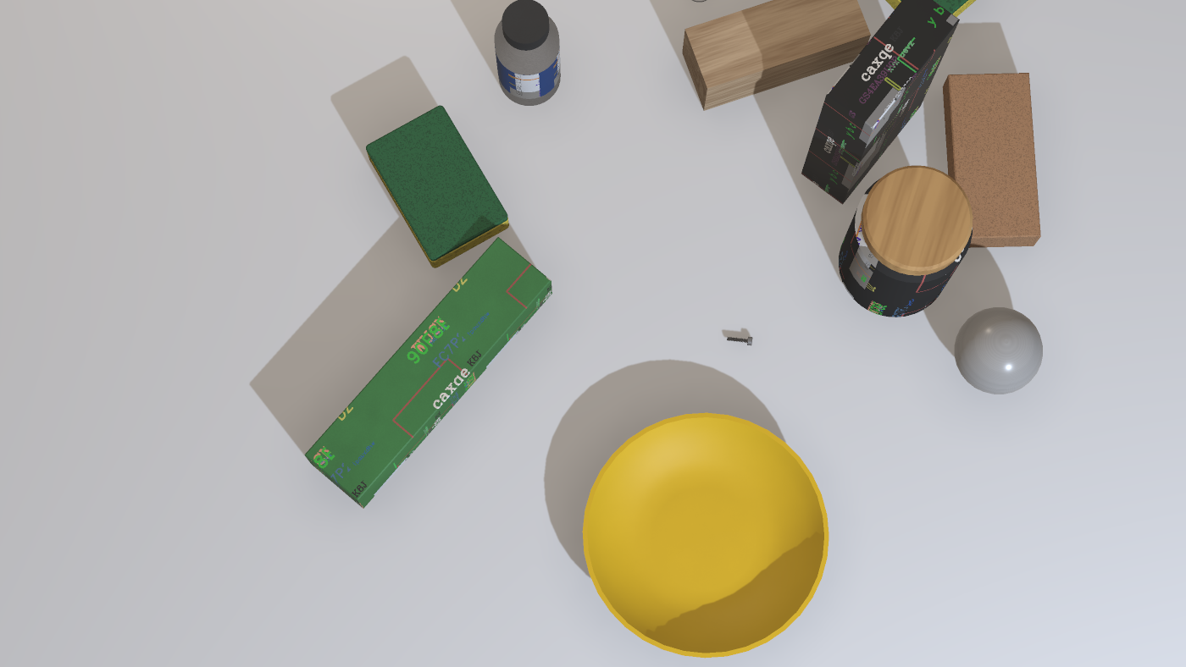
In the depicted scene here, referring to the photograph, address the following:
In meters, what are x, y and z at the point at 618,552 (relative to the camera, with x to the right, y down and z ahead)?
(0.017, 0.141, 1.444)

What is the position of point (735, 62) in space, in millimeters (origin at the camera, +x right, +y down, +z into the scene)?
(94, -179, 1479)

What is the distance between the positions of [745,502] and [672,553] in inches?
2.31

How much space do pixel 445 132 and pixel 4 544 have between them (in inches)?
15.48

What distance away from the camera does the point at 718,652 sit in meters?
1.412

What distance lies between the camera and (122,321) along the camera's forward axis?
1.487 metres

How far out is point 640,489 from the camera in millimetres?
1456

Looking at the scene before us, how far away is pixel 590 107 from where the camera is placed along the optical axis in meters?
1.520

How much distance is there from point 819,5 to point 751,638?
1.376ft

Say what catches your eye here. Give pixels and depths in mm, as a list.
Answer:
- box (429,372): 1441 mm
- bottle (528,53): 1436 mm

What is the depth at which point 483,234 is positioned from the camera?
148.2cm

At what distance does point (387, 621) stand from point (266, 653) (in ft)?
0.262

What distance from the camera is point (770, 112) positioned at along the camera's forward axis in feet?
4.987

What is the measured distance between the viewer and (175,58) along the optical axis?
1527 millimetres

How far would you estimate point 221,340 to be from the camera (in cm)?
148.4
